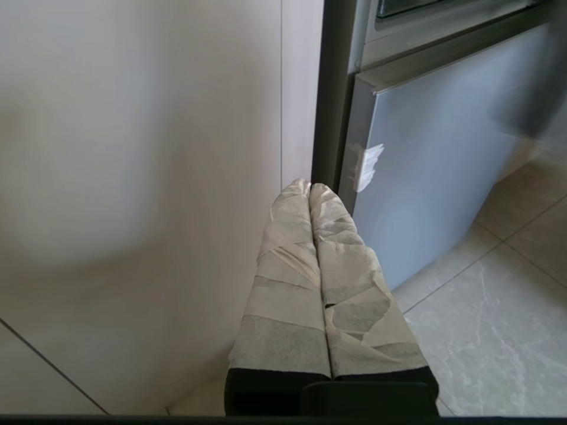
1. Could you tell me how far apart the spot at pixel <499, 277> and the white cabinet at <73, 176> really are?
126.4 cm
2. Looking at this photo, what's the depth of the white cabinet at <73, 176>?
42.1 cm
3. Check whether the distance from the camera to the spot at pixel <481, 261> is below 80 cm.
no
